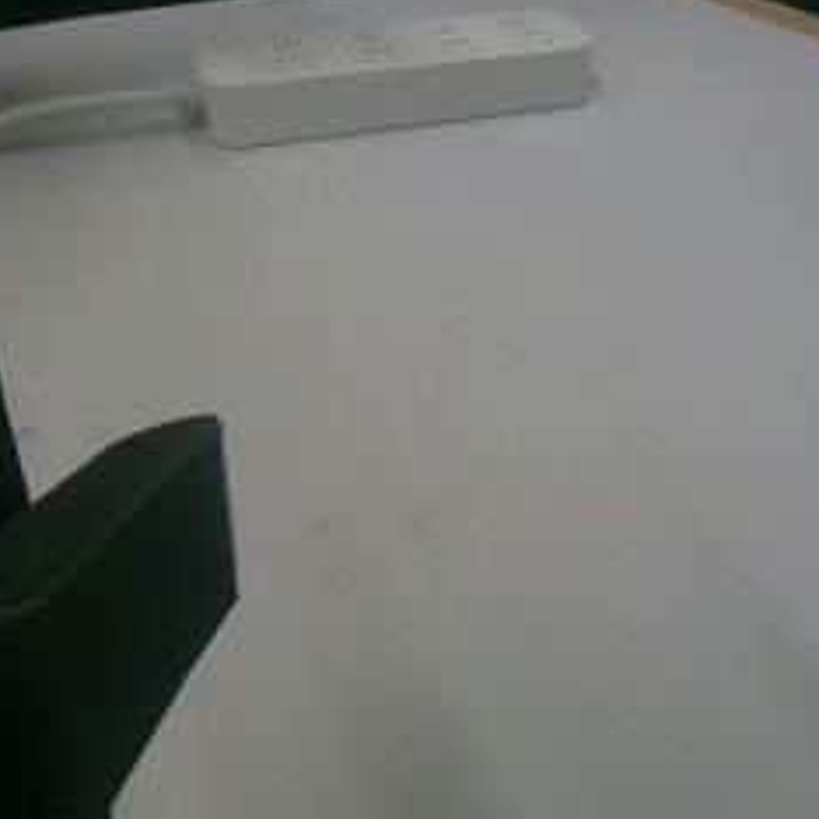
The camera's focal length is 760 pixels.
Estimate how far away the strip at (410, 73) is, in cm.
37.4
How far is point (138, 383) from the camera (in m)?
0.24
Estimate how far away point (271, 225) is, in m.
0.31
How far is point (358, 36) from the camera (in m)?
0.40
